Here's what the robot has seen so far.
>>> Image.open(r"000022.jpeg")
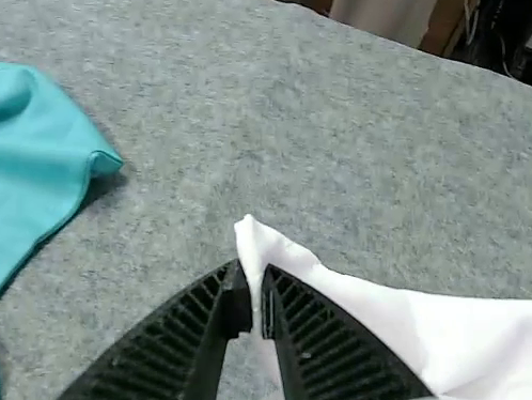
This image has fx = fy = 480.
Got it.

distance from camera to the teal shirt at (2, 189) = 29cm
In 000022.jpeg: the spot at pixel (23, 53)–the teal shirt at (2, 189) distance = 13cm
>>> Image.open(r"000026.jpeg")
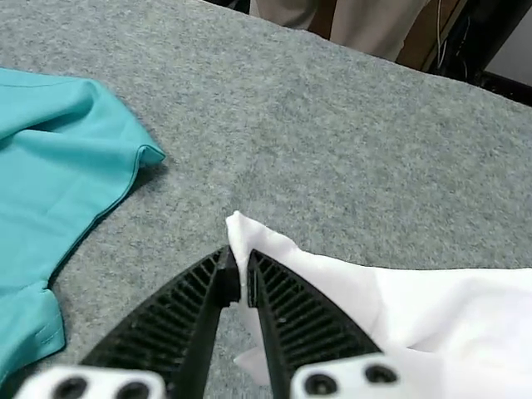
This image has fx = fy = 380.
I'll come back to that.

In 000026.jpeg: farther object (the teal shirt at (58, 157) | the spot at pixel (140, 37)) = the spot at pixel (140, 37)
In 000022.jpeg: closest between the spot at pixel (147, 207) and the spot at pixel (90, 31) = the spot at pixel (147, 207)
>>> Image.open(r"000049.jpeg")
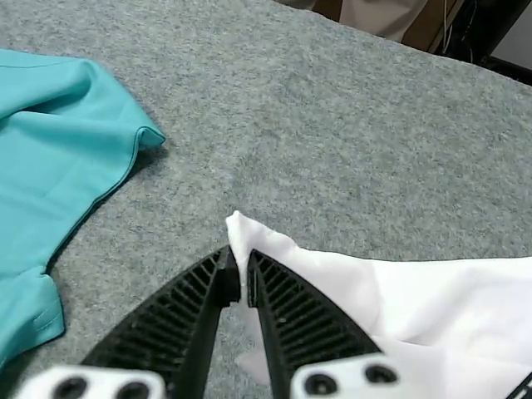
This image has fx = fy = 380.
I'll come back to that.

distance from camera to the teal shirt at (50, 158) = 27cm
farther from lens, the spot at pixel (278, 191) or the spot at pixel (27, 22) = the spot at pixel (27, 22)
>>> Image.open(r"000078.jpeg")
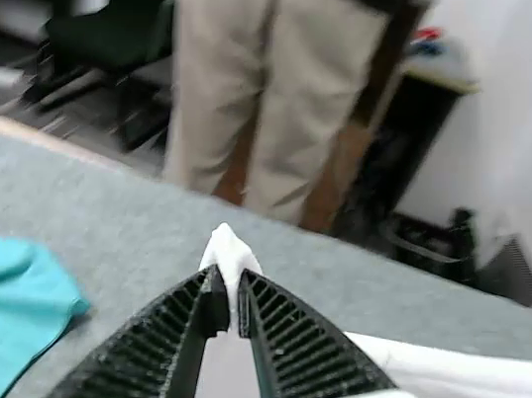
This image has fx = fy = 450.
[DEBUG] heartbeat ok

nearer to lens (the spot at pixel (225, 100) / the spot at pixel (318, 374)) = the spot at pixel (318, 374)
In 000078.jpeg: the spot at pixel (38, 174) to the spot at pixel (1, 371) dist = 30cm
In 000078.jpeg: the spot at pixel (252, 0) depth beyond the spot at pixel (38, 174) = 11cm
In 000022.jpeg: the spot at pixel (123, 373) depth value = 9cm
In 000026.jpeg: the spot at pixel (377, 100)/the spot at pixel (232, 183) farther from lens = the spot at pixel (377, 100)
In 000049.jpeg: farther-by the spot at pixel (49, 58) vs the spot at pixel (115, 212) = 6cm
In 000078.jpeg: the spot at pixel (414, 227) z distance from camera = 151cm
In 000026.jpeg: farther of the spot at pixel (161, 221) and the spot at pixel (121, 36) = the spot at pixel (121, 36)
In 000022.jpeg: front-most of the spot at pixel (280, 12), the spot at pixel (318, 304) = the spot at pixel (318, 304)
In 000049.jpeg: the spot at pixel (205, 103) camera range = 32cm
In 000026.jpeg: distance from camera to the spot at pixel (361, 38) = 66cm
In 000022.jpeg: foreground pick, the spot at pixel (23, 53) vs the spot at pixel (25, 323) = the spot at pixel (25, 323)
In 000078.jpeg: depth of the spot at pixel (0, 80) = 200cm
